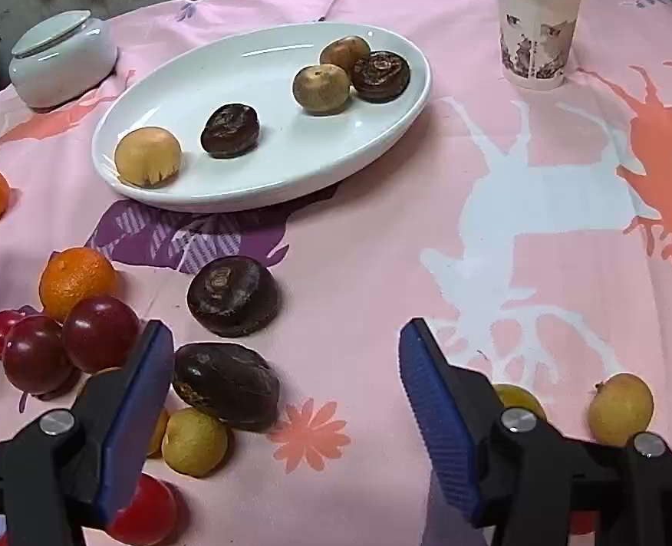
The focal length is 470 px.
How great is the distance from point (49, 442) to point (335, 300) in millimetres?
169

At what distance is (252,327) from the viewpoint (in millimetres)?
223

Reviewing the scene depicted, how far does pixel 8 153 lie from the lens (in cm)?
38.8

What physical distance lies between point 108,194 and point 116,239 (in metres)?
0.054

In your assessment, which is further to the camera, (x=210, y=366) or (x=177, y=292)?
(x=177, y=292)

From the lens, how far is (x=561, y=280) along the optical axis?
0.682 feet

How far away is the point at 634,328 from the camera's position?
182 mm

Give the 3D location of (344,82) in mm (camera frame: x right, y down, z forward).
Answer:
(7, -135, 316)

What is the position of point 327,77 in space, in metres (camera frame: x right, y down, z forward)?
(-0.005, -0.137, 0.312)

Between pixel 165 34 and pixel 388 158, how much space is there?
38.1cm

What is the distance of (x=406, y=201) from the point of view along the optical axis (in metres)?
0.265

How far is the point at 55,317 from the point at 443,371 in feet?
0.669

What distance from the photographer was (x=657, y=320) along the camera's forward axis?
0.592 feet

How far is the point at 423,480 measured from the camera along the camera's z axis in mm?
166

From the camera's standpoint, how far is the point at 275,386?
0.185 metres

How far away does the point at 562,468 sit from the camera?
69 millimetres

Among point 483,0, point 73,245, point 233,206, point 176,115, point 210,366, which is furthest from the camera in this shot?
point 483,0

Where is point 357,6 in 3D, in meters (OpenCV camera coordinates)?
(0.030, -0.291, 0.461)

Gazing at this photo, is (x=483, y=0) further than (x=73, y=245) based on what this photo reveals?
Yes

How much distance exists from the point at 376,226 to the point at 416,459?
5.08 inches

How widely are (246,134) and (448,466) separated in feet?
0.868

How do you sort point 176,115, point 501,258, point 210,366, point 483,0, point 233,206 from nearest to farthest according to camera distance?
point 210,366, point 501,258, point 233,206, point 176,115, point 483,0

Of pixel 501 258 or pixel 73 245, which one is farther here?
pixel 73 245
